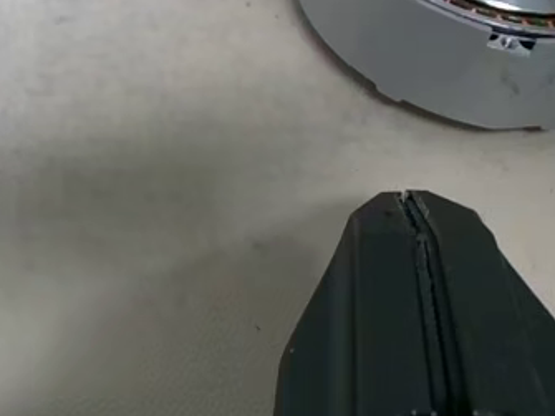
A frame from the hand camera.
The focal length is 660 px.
- viewer distance to the spot at <355, 22>: 126 mm
- Distance (the spot at <45, 120>, the spot at <355, 22>): 61 mm
- closest between the spot at <204, 411> and the spot at <244, 93>: The spot at <204, 411>
